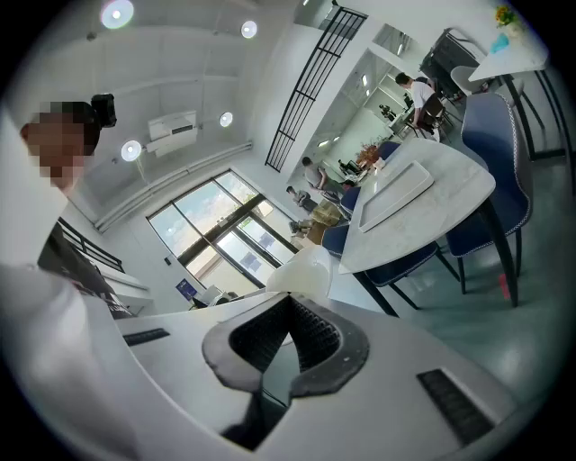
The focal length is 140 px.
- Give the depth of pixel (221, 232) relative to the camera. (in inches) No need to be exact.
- 138 inches, roughly.
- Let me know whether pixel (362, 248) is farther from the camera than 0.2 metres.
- yes
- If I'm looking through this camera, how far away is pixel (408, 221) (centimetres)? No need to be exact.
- Roughly 35 centimetres.
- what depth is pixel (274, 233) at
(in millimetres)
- Somewhere near 4156 millimetres.
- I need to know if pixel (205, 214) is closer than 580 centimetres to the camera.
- yes
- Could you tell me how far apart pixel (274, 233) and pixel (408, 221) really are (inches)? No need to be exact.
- It comes to 153 inches.
